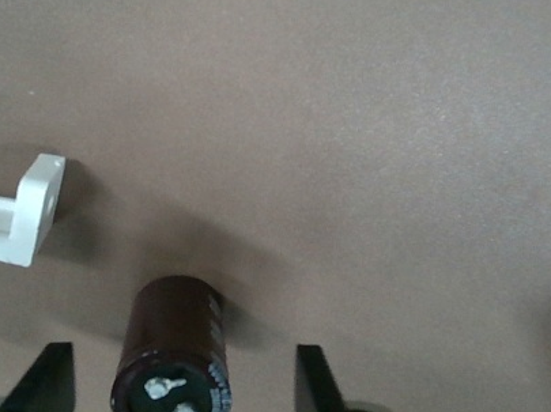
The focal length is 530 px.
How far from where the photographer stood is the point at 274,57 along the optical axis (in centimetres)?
14.6

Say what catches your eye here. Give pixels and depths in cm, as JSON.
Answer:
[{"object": "capacitor", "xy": [173, 365], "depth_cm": 12.2}]

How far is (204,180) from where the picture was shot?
15.4cm

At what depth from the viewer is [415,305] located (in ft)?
0.571

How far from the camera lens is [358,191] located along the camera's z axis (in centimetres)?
16.1

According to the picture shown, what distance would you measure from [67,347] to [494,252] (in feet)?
0.437

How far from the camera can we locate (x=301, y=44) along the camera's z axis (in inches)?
5.76

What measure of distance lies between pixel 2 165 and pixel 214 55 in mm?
69

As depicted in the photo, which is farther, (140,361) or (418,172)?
(418,172)

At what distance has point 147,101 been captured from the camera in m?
0.145

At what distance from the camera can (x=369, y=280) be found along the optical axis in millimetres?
170

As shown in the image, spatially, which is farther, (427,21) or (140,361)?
(427,21)

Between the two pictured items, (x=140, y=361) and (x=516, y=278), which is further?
(x=516, y=278)

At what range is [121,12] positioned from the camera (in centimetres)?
13.8

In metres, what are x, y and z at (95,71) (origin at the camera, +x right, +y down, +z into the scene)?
(-0.050, -0.037, 0.141)

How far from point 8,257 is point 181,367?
0.052 meters

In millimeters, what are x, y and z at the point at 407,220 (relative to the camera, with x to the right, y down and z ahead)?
(39, 4, 166)

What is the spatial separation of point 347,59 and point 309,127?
0.022m
